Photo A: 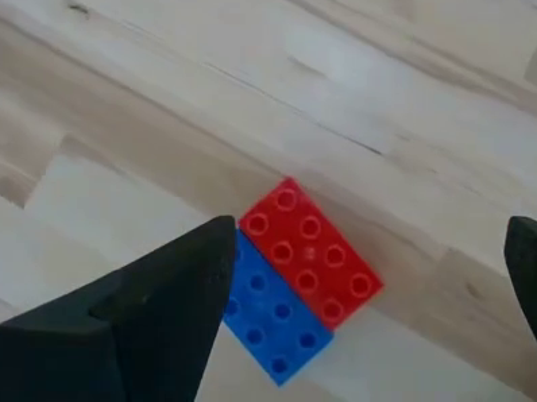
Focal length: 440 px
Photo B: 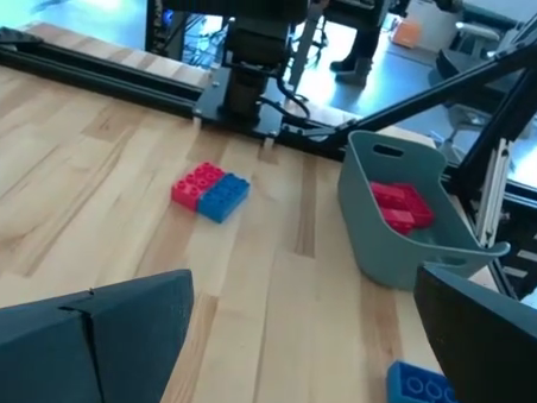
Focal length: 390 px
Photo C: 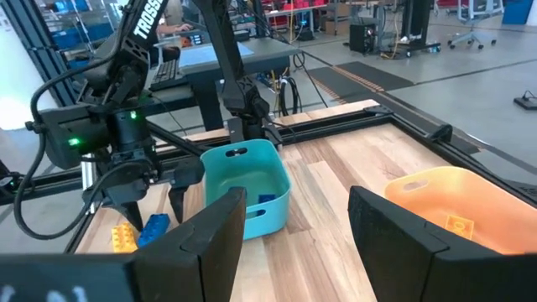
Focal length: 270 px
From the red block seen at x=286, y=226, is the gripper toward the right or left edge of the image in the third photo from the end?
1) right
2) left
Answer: 1
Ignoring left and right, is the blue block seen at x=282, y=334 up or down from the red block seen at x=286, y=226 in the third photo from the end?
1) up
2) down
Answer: 2
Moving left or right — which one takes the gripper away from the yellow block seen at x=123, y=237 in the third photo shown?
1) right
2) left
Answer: 1
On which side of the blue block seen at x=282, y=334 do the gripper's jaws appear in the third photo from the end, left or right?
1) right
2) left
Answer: 1
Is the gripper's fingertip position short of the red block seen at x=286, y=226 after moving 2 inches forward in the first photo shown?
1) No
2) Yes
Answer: 2
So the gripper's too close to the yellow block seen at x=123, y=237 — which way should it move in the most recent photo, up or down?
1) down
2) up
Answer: 2
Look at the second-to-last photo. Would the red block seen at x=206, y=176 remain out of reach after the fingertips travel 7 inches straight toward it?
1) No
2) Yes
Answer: 2
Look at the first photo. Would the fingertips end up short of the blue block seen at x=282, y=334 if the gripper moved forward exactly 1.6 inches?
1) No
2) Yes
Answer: 2
